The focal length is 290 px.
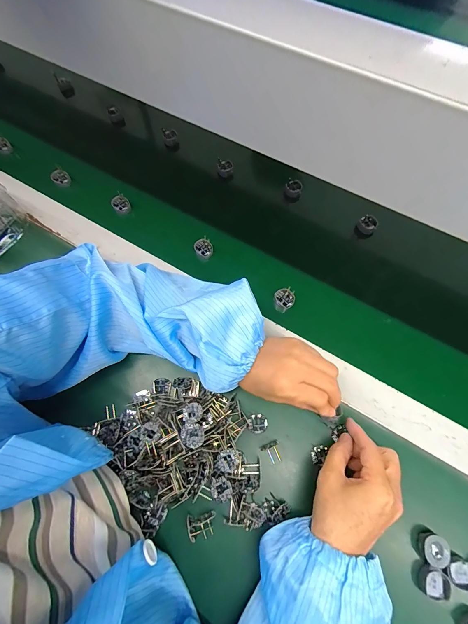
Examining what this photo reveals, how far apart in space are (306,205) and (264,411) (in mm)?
554

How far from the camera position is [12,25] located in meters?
0.198

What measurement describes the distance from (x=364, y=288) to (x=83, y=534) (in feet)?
2.416

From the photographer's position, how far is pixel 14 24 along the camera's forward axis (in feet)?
0.645

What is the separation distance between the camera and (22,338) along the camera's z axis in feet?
0.850

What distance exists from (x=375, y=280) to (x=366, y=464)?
1.826 feet

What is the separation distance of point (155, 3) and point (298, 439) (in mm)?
388

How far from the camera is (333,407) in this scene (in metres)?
0.325

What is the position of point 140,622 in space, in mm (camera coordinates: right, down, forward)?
(-77, 255, 240)

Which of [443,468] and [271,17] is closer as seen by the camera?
[271,17]

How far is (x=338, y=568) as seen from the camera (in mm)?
248

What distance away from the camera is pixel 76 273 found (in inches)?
13.21

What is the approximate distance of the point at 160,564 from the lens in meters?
0.287

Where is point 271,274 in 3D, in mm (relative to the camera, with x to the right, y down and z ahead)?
(57, -59, 451)

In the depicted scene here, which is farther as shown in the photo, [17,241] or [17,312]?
[17,241]

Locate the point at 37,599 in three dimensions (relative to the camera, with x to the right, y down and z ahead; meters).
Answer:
(-0.134, 0.197, 0.200)

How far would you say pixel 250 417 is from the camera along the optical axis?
1.184ft

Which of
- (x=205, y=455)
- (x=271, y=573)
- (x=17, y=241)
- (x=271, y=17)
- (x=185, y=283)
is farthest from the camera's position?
(x=17, y=241)

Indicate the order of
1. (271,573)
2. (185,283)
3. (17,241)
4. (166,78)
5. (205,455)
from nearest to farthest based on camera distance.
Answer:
(166,78) → (271,573) → (205,455) → (185,283) → (17,241)

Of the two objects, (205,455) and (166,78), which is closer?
(166,78)

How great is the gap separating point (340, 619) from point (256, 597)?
0.089 m

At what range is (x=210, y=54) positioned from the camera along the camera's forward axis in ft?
0.583

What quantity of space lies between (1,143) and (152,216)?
0.329 m
